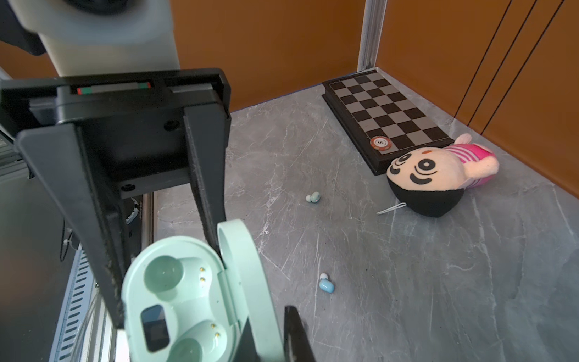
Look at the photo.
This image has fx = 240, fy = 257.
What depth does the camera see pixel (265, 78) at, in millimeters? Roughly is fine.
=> Around 723 millimetres
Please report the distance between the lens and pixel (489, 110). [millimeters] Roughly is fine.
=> Around 545 millimetres
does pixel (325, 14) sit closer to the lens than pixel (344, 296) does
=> No
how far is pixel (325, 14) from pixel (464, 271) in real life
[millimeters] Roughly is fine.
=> Around 668 millimetres
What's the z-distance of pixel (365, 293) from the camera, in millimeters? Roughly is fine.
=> Around 354 millimetres
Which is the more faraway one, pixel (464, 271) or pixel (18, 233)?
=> Pixel (18, 233)
